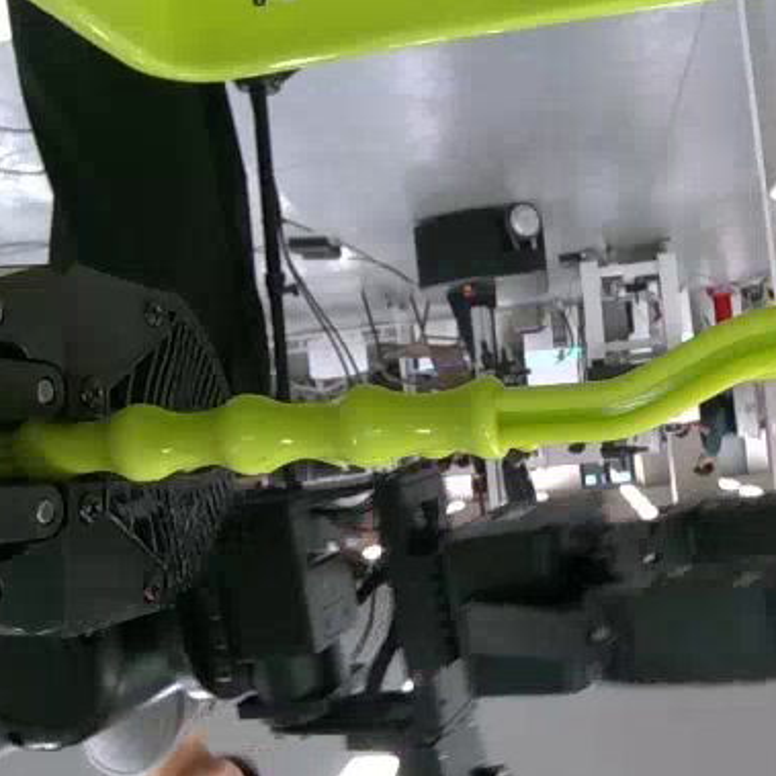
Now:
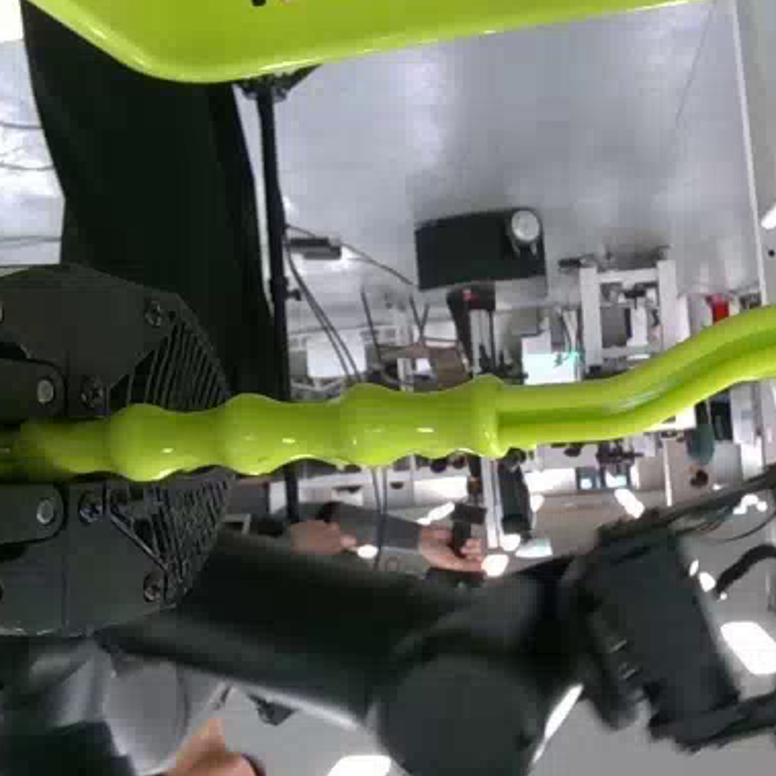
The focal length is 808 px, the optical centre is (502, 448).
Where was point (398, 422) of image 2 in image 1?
moved
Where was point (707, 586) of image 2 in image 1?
moved
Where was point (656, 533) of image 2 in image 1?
moved
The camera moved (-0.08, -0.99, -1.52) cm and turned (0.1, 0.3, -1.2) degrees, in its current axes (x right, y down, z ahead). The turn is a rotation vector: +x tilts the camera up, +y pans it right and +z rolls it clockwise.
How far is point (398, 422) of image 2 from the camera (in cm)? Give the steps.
Same point in image 1: it moved, so can't triangulate
Estimated depth ≈ 14.4 cm
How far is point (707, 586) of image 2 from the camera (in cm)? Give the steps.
Same point in image 1: it moved, so can't triangulate
Estimated depth ≈ 32.7 cm
